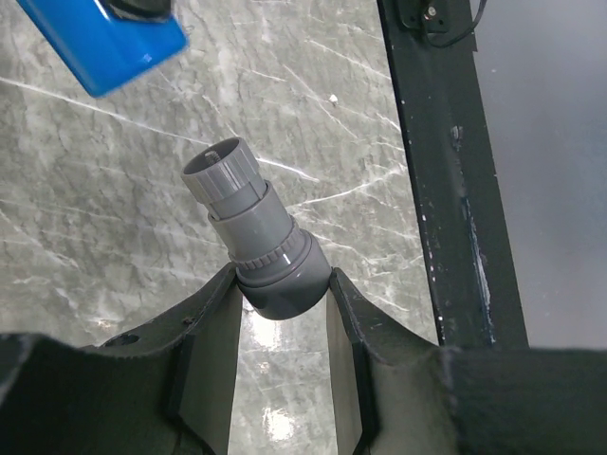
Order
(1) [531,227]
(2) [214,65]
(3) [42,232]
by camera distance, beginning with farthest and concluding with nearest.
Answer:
(1) [531,227] → (2) [214,65] → (3) [42,232]

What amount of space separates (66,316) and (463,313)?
35.9cm

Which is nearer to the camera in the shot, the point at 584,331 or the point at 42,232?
the point at 42,232

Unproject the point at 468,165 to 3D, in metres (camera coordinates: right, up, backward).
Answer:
(0.183, 0.071, -0.408)

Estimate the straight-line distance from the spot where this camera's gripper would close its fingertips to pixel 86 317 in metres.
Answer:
0.182

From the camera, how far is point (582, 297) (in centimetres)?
47.2

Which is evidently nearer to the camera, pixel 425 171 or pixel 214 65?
pixel 214 65

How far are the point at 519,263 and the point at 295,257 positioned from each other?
1.315ft

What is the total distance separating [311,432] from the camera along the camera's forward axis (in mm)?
312

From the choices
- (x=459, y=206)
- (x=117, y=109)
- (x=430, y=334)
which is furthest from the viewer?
(x=459, y=206)

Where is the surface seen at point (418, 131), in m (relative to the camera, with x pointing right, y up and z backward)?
(0.121, 0.103, -0.385)

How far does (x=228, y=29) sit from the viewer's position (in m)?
0.313

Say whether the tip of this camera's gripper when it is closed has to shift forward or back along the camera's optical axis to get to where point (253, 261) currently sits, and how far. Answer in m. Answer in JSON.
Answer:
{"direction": "back", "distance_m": 0.030}

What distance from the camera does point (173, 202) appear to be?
283 millimetres

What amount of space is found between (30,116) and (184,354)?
0.263 meters

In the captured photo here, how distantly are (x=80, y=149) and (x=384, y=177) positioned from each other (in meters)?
0.260

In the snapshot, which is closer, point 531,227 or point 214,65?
point 214,65

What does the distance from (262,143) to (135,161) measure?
10.2 centimetres

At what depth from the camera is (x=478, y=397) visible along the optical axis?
0.031 meters

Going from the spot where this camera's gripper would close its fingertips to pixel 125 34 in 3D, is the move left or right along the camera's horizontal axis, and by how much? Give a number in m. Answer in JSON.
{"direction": "left", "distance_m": 0.031}

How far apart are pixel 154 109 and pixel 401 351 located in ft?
0.908

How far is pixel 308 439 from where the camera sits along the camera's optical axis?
0.311m

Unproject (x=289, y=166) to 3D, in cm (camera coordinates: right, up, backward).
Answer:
(-1.1, 5.5, -32.5)

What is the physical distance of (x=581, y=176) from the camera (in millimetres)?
494

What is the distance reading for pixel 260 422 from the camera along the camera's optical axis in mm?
296

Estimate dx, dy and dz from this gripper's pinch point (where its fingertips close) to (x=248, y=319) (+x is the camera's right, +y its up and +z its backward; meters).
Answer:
(-0.038, -0.055, -0.149)

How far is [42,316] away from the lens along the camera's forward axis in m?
0.243
